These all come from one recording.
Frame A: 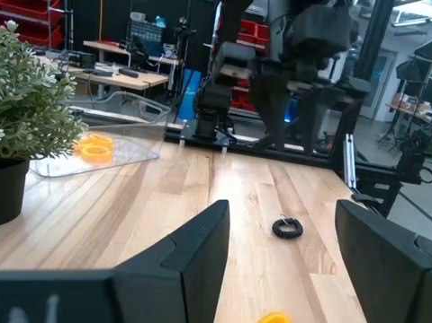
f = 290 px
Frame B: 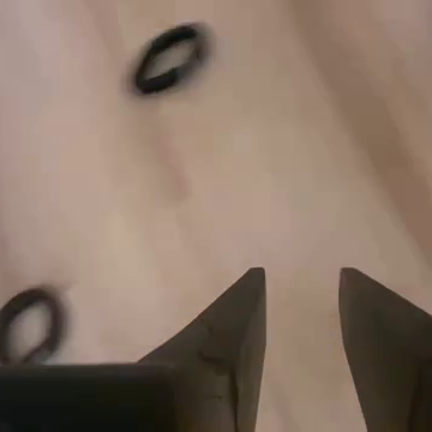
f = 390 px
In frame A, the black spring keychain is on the right.
